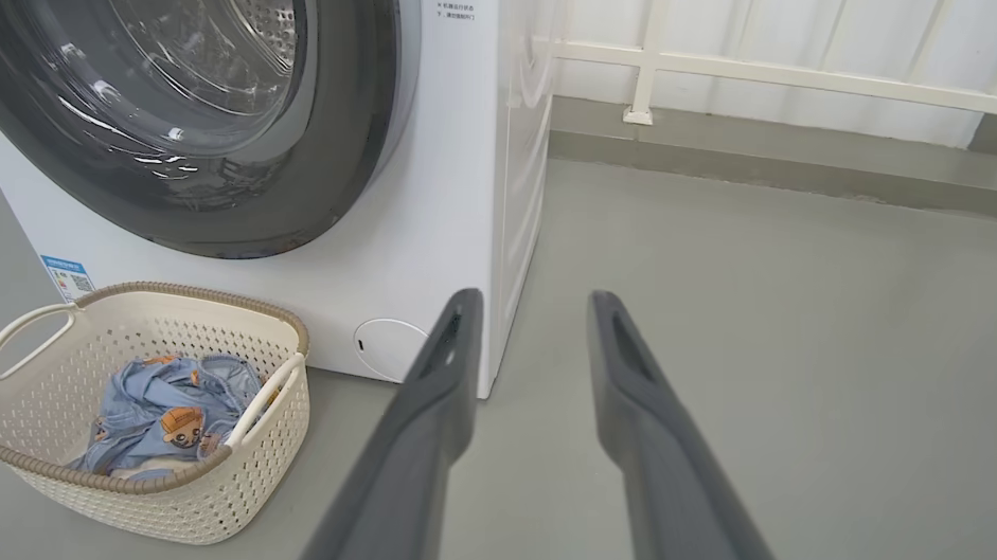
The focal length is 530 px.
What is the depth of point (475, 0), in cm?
36.8
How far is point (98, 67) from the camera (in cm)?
48.8
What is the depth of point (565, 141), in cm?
116.1
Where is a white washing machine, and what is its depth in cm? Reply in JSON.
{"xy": [238, 17], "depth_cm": 46.9}
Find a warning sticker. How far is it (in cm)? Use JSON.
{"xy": [69, 276], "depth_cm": 63.2}
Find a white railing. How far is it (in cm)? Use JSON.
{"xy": [978, 100], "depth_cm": 104.9}
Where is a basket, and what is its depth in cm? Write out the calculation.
Location: (22, 414)
Edges: (96, 519), (173, 286)
Apparent size = sqrt((173 - 96)^2 + (519 - 286)^2) = 245 px
True size: about 23.9 cm
Distance from the camera = focal length * true size / apparent size = 530 * 23.9 / 245 = 51.7 cm
